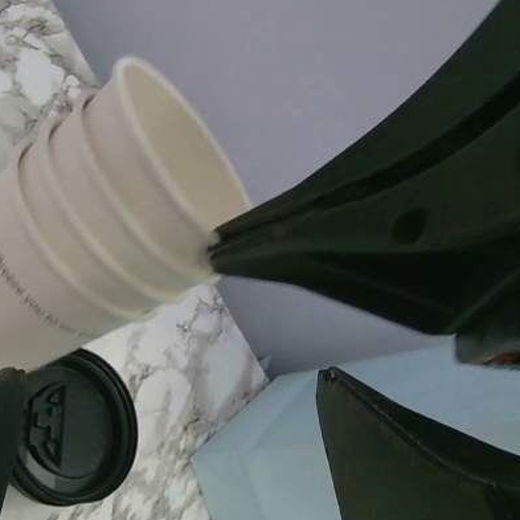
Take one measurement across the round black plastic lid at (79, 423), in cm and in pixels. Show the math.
True size: about 9.1 cm
Opposite edges: (68, 504), (90, 352)
Size in pixels = sqrt((90 - 68)^2 + (504 - 352)^2) = 154 px
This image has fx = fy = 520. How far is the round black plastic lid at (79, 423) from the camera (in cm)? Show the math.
Depth = focal length * true size / size in pixels = 520 * 9.1 / 154 = 30.7 cm
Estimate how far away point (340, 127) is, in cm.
46.5
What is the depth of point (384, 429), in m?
0.098
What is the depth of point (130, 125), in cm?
15.9
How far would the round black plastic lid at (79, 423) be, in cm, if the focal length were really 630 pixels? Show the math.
Depth = focal length * true size / size in pixels = 630 * 9.1 / 154 = 37.2 cm
